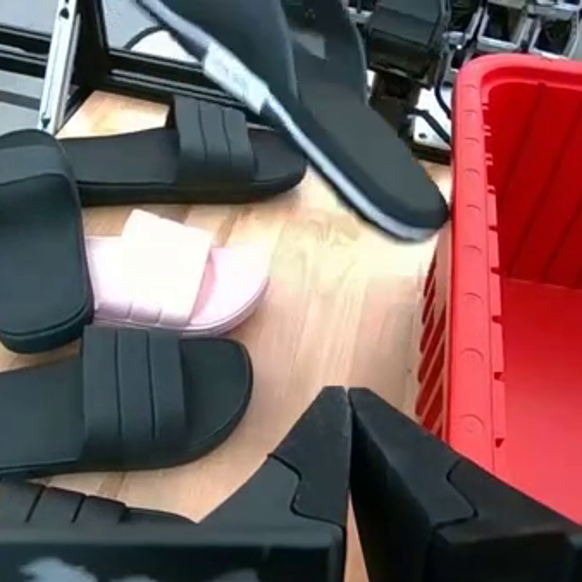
To slide the black flip-flop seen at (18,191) toward the centre of the photo, which side of it should you push on, right or left?
Left
Annotating this image, I draw a line starting at the gripper and ending at the black flip-flop. Does it head left or right?
Left
Viewing the camera frame through a mirror by mistake, on which side of the gripper would the black slide seen at (128,407) seem to be, right or left?
Right
